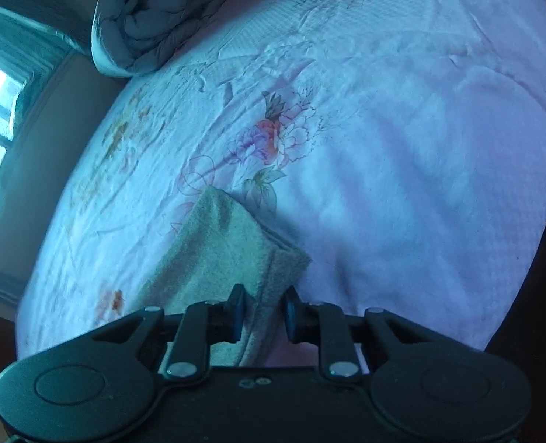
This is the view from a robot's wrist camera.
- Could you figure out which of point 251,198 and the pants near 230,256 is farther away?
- Point 251,198
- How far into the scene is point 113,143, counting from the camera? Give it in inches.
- 24 inches
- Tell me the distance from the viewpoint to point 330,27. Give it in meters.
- 0.26 meters
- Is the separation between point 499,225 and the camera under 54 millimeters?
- No
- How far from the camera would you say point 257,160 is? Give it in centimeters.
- 23 centimeters
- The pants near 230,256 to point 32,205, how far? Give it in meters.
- 1.86 meters
